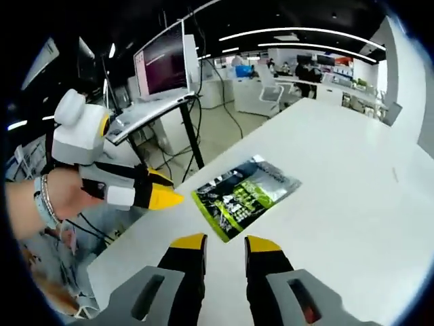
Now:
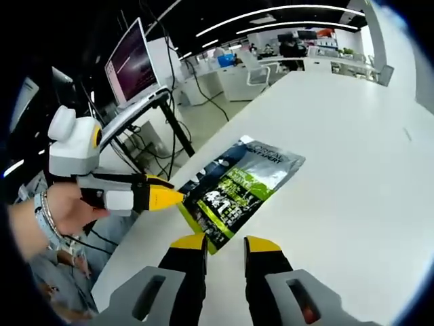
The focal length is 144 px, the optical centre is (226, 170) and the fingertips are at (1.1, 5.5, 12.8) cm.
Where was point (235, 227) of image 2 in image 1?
[244, 224]
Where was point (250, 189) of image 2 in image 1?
[258, 198]
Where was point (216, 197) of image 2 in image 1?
[231, 200]
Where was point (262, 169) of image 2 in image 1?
[269, 185]
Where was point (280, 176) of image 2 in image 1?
[281, 193]
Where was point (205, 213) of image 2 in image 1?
[221, 211]
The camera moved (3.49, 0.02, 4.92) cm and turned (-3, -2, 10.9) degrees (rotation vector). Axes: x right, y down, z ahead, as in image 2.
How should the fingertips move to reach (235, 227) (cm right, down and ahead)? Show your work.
Match in image 1: (244, 224)
Lens distortion: too large to triangulate
Depth ≈ 13.8 cm
Right of the camera ≈ 1.0 cm
Down from the camera ≈ 5.9 cm
Offset = (right, down, depth) − fingertips = (1.0, 5.9, 13.8) − (1.1, 5.5, 12.8) = (-0.1, 0.4, 1.0) cm
Between the fingers? maybe
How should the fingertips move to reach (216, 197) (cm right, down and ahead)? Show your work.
Match in image 1: (231, 200)
Lens distortion: small
With the camera's turn undone = (231, 200) rotated by (3, 2, -10.9) degrees = (241, 190)
Shift in x = 241 − 216 = 25 px
Pixels from centre = 241 − 226 = 15 px
Depth = (focal length × move right − pixels from centre × move ahead) / shift = (144 × 3.49 − 15 × 4.92) / 25 = (502.56 − 73.8) / 25 = 428.76 / 25 = 17.2 cm
Right of the camera = (x − centre x) × depth / focal length = (216 − 226) × 17.2 / 144 = -1.2 cm
Down from the camera = (y − centre y) × depth / focal length = (197 − 170) × 17.2 / 144 = 3.2 cm
Offset = (right, down, depth) − fingertips = (-1.2, 3.2, 17.2) − (1.1, 5.5, 12.8) = (-2.3, -2.3, 4.4) cm
Between the fingers? no
